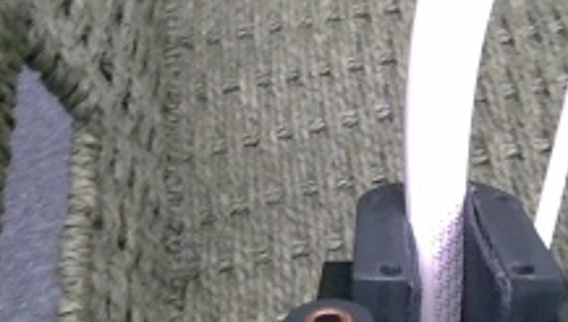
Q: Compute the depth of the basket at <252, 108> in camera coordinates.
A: ~23.3 cm
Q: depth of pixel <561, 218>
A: ~19.0 cm
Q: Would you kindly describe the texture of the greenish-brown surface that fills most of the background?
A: A woven, wicker-like texture
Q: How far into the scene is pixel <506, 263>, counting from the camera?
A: ~7.5 cm
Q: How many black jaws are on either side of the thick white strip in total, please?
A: There are two black jaws.
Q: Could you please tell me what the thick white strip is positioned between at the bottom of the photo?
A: The thick white strip is between two black gripper jaws.
